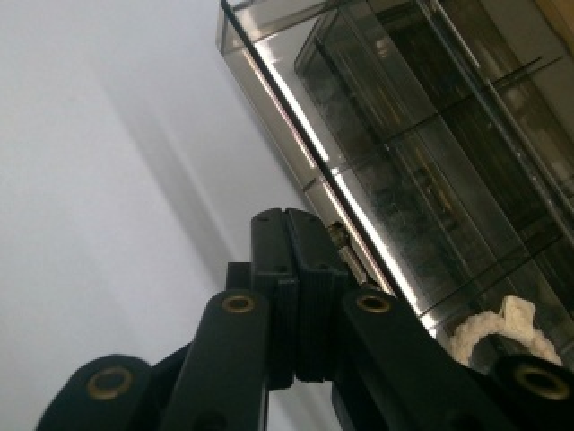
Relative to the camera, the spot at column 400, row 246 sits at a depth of 10 in.
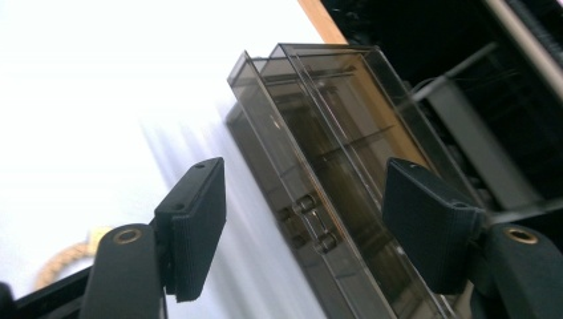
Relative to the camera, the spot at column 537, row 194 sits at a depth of 58 in.
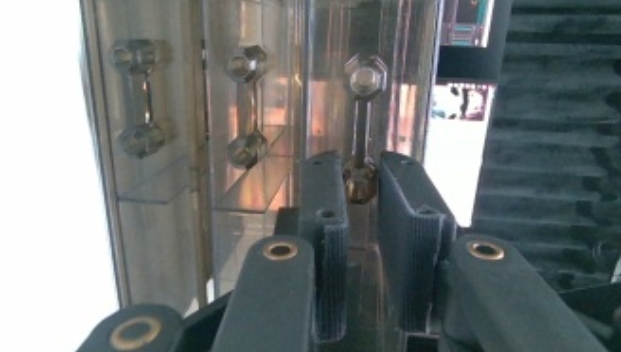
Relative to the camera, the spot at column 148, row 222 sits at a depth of 5 in.
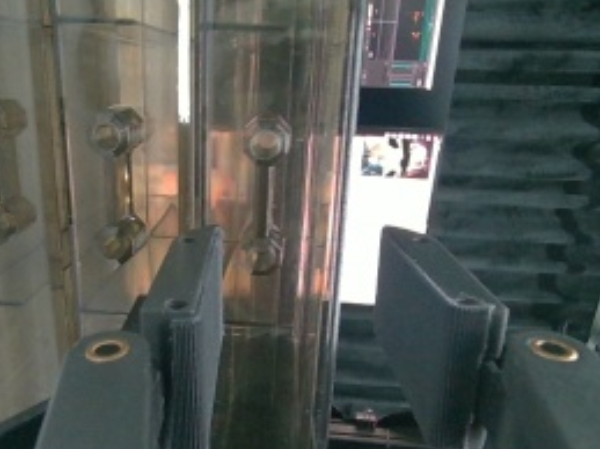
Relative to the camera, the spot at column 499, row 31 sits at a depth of 83 in.
